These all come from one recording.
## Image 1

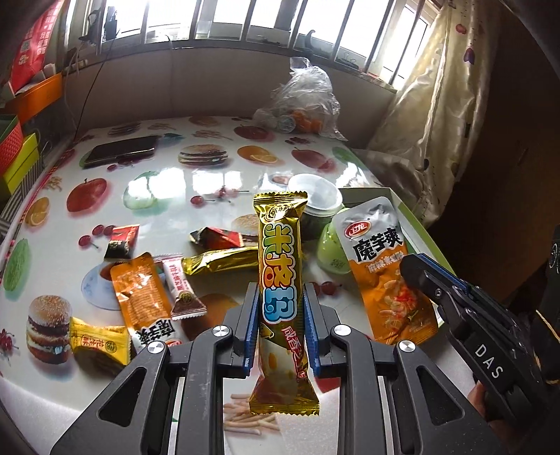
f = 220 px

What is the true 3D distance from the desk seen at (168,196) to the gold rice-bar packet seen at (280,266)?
The real-world distance between the desk seen at (168,196) and the gold rice-bar packet seen at (280,266) is approximately 24.2 cm.
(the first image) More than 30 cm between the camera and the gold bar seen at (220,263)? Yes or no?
no
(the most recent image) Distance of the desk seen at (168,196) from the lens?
In camera coordinates, the desk seen at (168,196) has a depth of 27.7 cm.
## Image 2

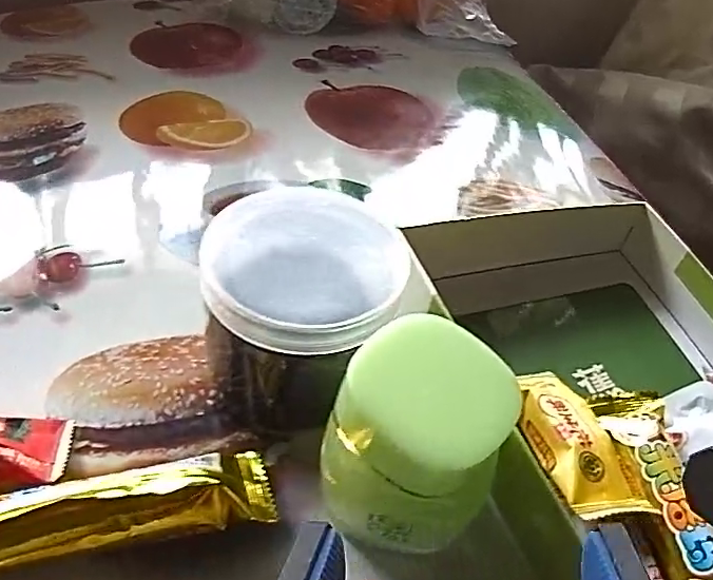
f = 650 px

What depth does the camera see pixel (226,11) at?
From the look of it, pixel (226,11) is 46.3 cm from the camera.
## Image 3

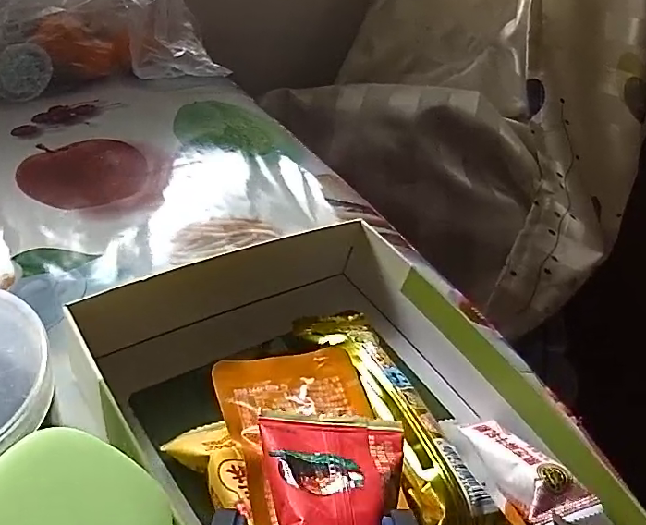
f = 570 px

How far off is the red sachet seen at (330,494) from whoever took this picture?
Seen from the camera, the red sachet seen at (330,494) lies at a depth of 11.5 cm.
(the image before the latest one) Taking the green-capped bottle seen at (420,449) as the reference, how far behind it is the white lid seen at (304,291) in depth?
The front-to-back separation from the green-capped bottle seen at (420,449) back to the white lid seen at (304,291) is 3.7 cm.
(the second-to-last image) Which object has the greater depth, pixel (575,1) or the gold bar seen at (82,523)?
Depth comparison of pixel (575,1) and the gold bar seen at (82,523): the farther is pixel (575,1).
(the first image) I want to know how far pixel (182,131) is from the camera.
From the look of it, pixel (182,131) is 41.3 cm from the camera.
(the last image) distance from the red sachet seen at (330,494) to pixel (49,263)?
From the red sachet seen at (330,494) to pixel (49,263) it is 20.6 cm.
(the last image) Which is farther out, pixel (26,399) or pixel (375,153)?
Of the pair pixel (26,399) and pixel (375,153), the one farther out is pixel (375,153).
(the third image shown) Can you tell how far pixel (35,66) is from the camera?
Looking through the camera, pixel (35,66) is about 38.4 cm away.
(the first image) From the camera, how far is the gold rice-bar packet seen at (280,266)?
The gold rice-bar packet seen at (280,266) appears at a camera distance of 11.0 cm.
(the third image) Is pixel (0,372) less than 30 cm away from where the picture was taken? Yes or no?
yes
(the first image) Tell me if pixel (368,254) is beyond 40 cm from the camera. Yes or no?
no
